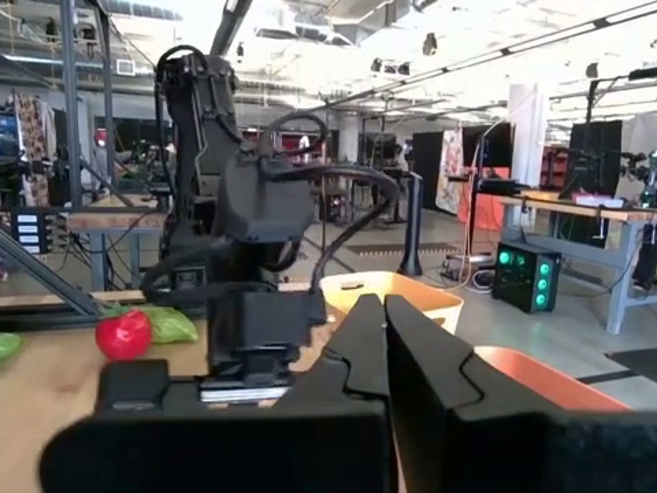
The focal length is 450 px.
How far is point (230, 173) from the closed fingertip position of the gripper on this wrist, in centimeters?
20.3

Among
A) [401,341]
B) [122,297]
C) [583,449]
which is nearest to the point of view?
[583,449]

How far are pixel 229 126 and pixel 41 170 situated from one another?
8.088 ft

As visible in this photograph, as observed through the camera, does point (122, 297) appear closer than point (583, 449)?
No

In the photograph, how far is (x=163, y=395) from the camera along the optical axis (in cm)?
26.6

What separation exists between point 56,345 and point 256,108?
4.898 meters

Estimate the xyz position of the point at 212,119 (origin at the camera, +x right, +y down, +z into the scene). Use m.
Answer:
(-0.116, -0.127, 0.445)

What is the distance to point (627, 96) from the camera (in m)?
4.405

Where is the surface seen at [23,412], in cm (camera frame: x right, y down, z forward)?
(-31.4, 17.2, 45.9)

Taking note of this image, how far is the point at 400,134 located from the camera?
17.956 feet

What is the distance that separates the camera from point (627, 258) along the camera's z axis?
3.256 meters

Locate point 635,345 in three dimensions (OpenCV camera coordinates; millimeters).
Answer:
(2139, 691, 3030)

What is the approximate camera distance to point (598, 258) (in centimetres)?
341.9

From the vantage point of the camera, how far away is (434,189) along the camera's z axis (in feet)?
17.838

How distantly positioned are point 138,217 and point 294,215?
1933mm

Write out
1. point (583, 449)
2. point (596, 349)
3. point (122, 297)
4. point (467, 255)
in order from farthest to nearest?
point (467, 255), point (596, 349), point (122, 297), point (583, 449)

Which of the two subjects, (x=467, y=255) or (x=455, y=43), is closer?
(x=467, y=255)

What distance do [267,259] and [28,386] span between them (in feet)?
1.288

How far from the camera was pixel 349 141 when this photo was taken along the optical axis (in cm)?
544.1

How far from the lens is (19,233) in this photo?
2014 mm

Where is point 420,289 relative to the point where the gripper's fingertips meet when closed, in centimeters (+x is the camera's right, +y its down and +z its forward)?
(13.3, 4.9, 58.7)

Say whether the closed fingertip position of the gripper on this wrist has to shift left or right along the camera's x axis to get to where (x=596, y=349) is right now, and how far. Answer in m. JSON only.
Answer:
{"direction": "right", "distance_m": 1.788}

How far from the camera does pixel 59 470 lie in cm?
3.7

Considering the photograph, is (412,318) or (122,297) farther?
(122,297)

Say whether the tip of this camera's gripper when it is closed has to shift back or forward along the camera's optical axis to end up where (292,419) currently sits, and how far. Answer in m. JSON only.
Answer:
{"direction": "back", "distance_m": 0.073}

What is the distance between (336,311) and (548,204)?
320.2 centimetres

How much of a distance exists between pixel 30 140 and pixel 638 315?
571.4cm
